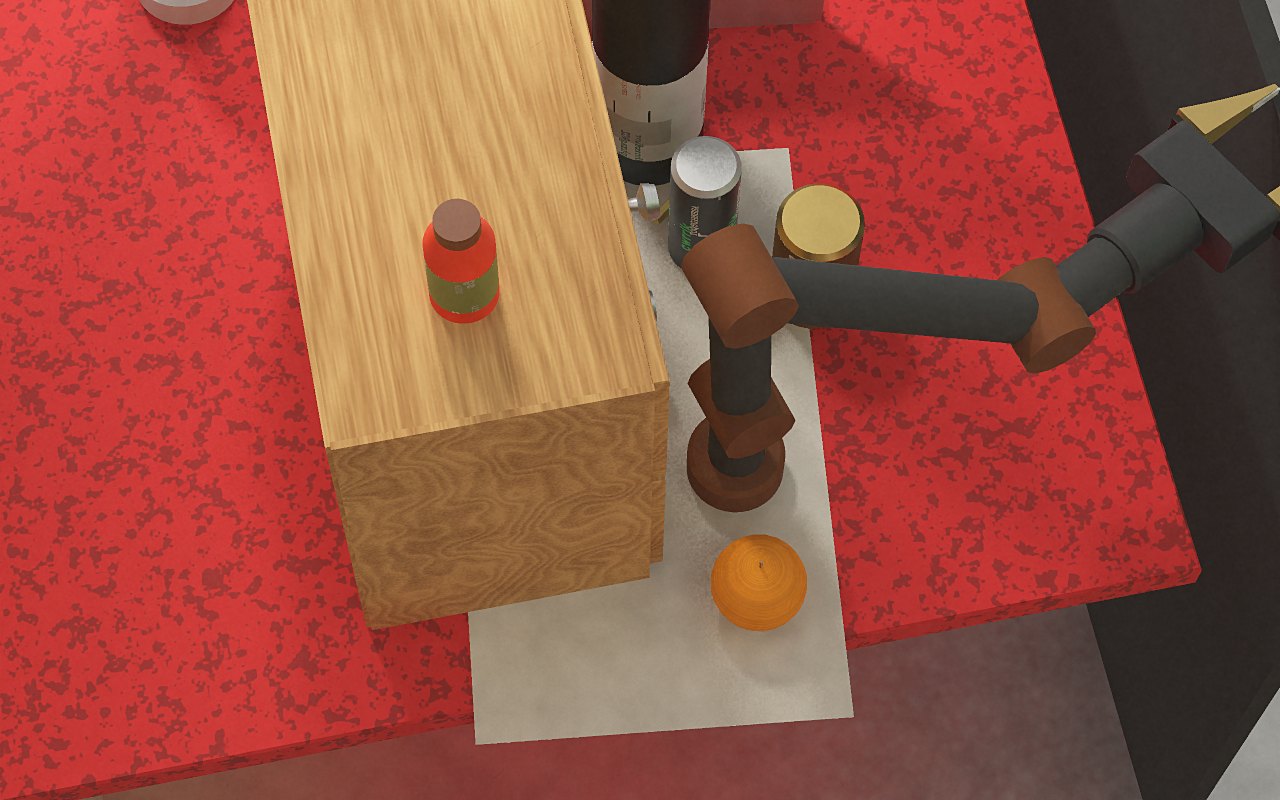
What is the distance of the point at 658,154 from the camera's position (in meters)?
2.227

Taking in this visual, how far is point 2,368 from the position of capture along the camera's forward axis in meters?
2.203

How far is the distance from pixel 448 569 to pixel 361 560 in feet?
0.248

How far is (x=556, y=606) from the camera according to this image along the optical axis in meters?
2.125

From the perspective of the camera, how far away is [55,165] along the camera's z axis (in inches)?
89.65

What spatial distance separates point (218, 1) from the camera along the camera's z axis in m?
2.317

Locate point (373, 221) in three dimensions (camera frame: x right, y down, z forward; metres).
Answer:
(-0.175, -0.117, 1.880)

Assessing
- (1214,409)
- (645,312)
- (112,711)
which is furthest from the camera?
(1214,409)

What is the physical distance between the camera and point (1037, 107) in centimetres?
230.6

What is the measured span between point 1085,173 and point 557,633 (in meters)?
0.839

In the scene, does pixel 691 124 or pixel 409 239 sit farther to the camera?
pixel 691 124

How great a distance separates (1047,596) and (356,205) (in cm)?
61.4

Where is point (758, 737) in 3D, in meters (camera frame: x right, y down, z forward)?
(0.122, 0.347, 2.938)

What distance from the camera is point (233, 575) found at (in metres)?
2.134

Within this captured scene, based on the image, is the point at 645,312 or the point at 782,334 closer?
the point at 645,312

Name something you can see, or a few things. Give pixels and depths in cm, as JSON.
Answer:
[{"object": "can", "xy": [702, 192], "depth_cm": 211.9}]

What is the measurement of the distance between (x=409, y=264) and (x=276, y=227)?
0.414 metres

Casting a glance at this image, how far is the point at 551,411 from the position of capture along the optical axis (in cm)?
182.7
